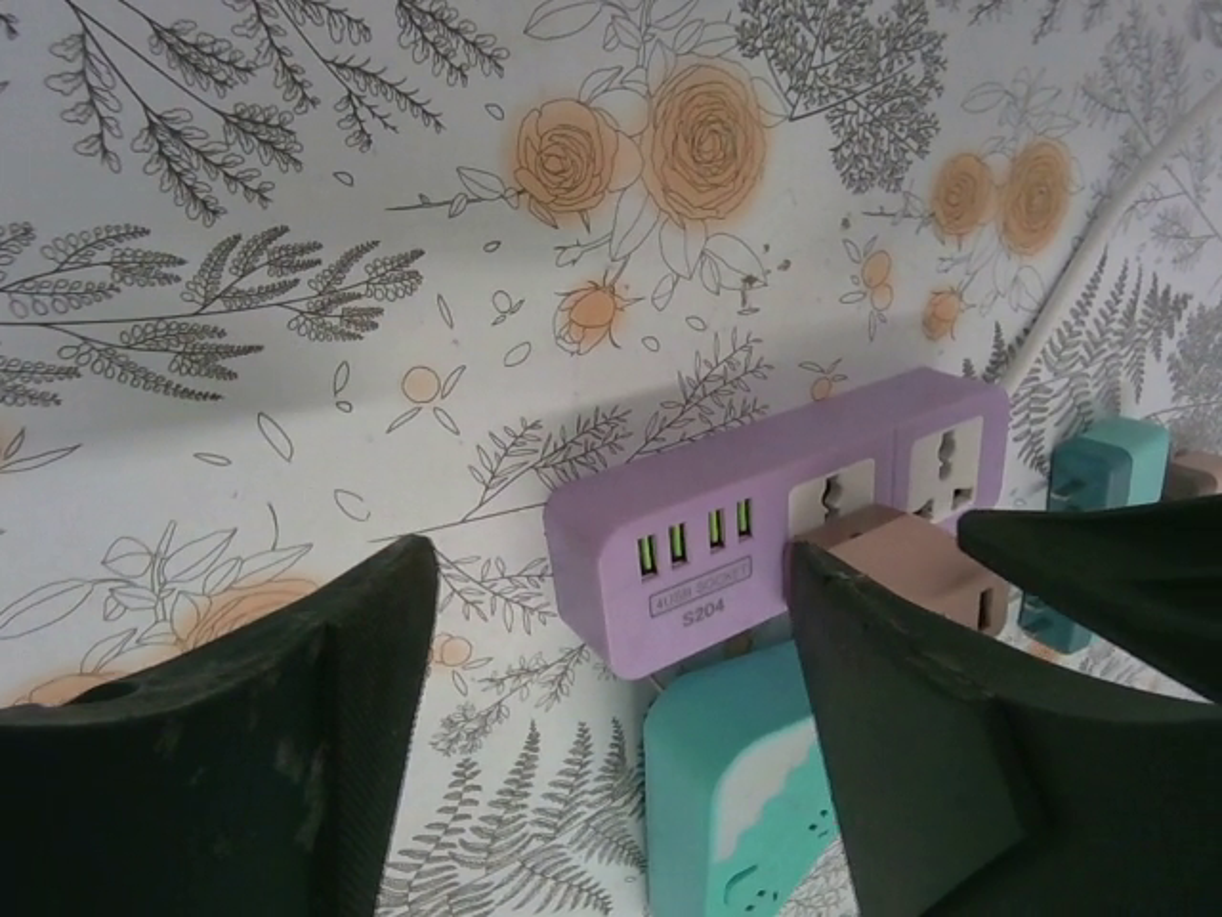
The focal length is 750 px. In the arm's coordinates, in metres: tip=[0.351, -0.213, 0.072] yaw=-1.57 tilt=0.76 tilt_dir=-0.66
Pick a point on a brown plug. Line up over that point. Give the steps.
Brown plug: pixel (902, 566)
Spot straight below the gripper: (498, 475)
Gap right in the image ≈ 0.089 m
Gap up in the image ≈ -0.024 m
Image right, in the arm's axes = (cos(yaw), sin(yaw)) = (cos(-1.57), sin(-1.57)) = (0.001, -1.000)
Image up, in the arm's axes = (-sin(yaw), cos(yaw)) = (1.000, 0.001)
Move = gap right × image right + gap up × image up = 0.089 × (0.001, -1.000) + (-0.024) × (1.000, 0.001) = (-0.024, -0.089) m
Goal = tip + move = (0.351, -0.213) + (-0.024, -0.089) = (0.327, -0.302) m
Distance to move = √((-0.024)² + (-0.089)²) = 0.092 m
Already lined up (within 0.02 m)? 0.092 ≥ 0.02, so no
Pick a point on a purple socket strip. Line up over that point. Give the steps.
Purple socket strip: pixel (745, 526)
Spot straight below the gripper: (498, 475)
Gap right in the image ≈ 0.061 m
Gap up in the image ≈ -0.017 m
Image right, in the arm's axes = (cos(yaw), sin(yaw)) = (cos(-1.57), sin(-1.57)) = (0.001, -1.000)
Image up, in the arm's axes = (-sin(yaw), cos(yaw)) = (1.000, 0.001)
Move = gap right × image right + gap up × image up = 0.061 × (0.001, -1.000) + (-0.017) × (1.000, 0.001) = (-0.017, -0.061) m
Goal = tip + move = (0.351, -0.213) + (-0.017, -0.061) = (0.334, -0.274) m
Distance to move = √((-0.017)² + (-0.061)²) = 0.063 m
Already lined up (within 0.02 m)? 0.063 ≥ 0.02, so no
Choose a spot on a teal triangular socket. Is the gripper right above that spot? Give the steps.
Teal triangular socket: pixel (736, 812)
Spot straight below the gripper: (498, 475)
Gap right in the image ≈ 0.051 m
Gap up in the image ≈ -0.101 m
Image right, in the arm's axes = (cos(yaw), sin(yaw)) = (cos(-1.57), sin(-1.57)) = (0.001, -1.000)
Image up, in the arm's axes = (-sin(yaw), cos(yaw)) = (1.000, 0.001)
Move = gap right × image right + gap up × image up = 0.051 × (0.001, -1.000) + (-0.101) × (1.000, 0.001) = (-0.101, -0.051) m
Goal = tip + move = (0.351, -0.213) + (-0.101, -0.051) = (0.250, -0.264) m
Distance to move = √((-0.101)² + (-0.051)²) = 0.113 m
Lined up (within 0.02 m)? 0.113 ≥ 0.02, so no
